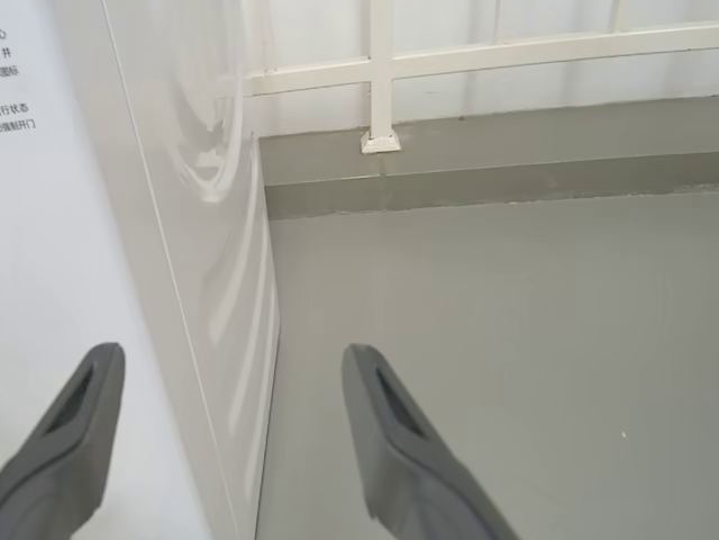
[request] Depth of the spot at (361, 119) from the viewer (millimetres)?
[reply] 1336mm
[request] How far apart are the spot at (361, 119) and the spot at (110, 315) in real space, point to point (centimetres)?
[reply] 114.3cm
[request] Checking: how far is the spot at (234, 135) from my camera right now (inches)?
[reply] 21.1in
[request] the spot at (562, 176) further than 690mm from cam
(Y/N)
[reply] Y
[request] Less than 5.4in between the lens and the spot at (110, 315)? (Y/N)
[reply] N
